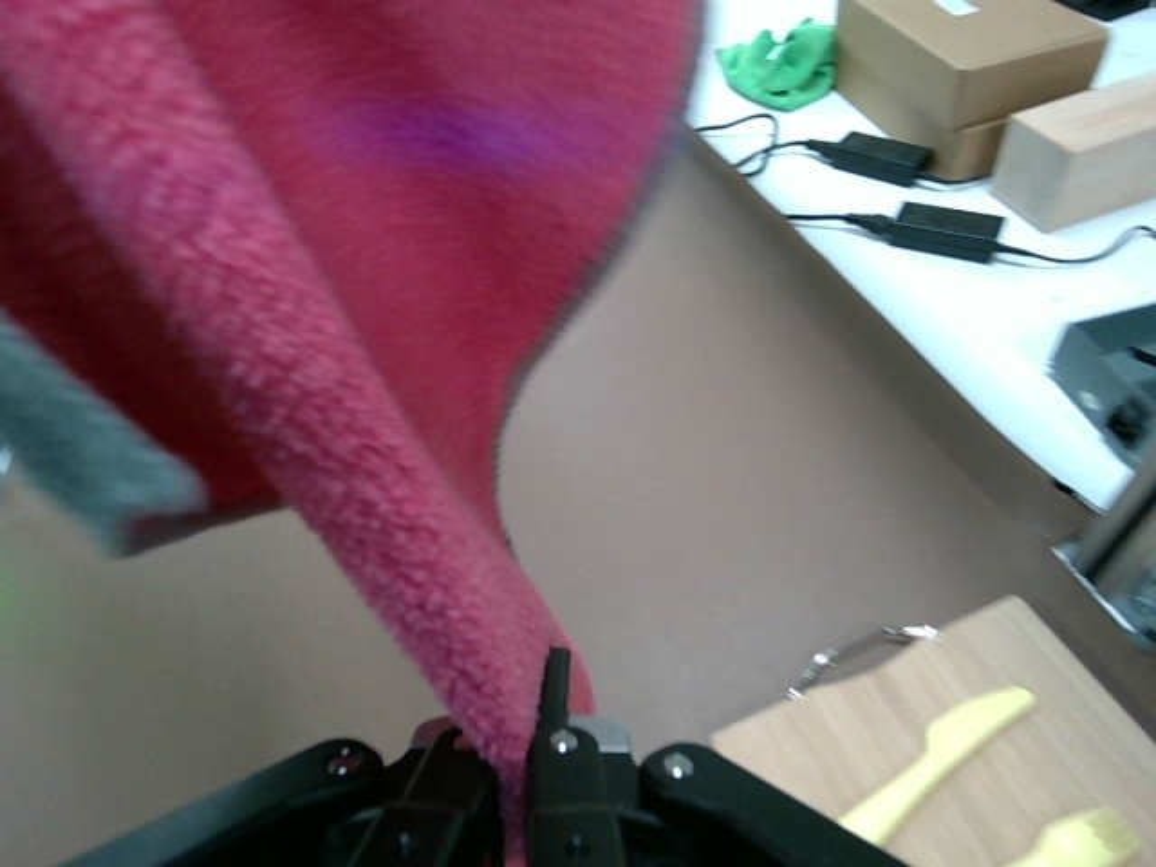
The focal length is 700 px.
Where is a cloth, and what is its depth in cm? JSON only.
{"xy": [788, 73], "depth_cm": 94.2}
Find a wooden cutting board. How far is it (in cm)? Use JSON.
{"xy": [1077, 757], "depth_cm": 41.5}
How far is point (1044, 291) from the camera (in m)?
0.665
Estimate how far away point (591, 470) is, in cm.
61.6
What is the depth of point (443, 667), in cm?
11.6
